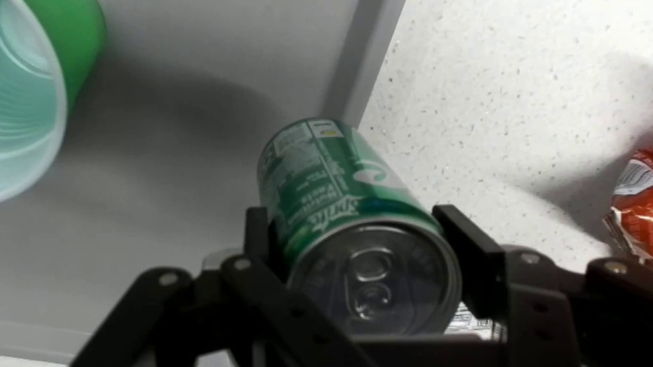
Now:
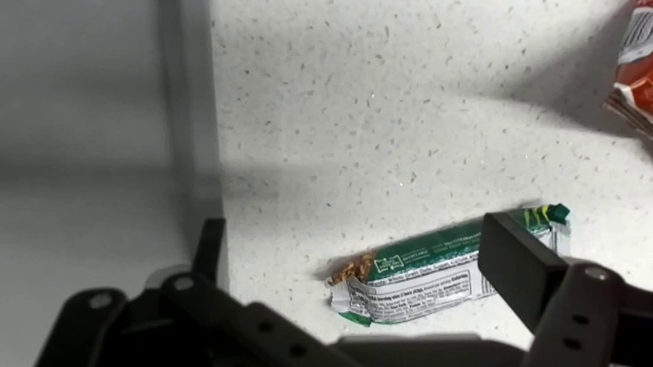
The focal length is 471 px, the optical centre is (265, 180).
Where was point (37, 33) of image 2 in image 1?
[247, 64]
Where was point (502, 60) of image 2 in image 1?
[538, 167]
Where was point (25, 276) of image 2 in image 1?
[152, 227]
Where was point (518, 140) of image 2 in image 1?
[531, 223]
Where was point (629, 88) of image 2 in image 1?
[620, 212]
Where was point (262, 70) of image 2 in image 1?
[381, 129]
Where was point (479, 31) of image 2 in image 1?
[530, 145]
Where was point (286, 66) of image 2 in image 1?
[398, 131]
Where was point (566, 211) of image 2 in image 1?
hidden
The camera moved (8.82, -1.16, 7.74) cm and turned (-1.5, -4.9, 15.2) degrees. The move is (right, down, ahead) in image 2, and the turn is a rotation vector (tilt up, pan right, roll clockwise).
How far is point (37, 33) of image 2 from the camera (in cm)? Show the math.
In image 1: (247, 64)
Lens distortion: small
Corrected for the turn = (247, 64) rotated by (1.5, 4.9, -15.2) degrees = (255, 55)
Shift in x = 255 - 37 = 218 px
Pixels from centre = 255 - 265 = -10 px
Depth = (focal length * move right - pixels from centre * move ahead) / shift = (471 * 8.82 - (-10) * 7.74) / 218 = (4154.22 - (-77.4)) / 218 = 4231.62 / 218 = 19.4 cm
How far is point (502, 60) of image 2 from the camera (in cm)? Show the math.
In image 1: (538, 167)
Lens distortion: small
Corrected for the turn = (538, 167) rotated by (1.5, 4.9, -15.2) degrees = (580, 73)
Shift in x = 580 - 502 = 78 px
Pixels from centre = 580 - 265 = 315 px
Depth = (focal length * move right - pixels from centre * move ahead) / shift = (471 * 8.82 - 315 * 7.74) / 78 = (4154.22 - 2438.1) / 78 = 1716.12 / 78 = 22.0 cm
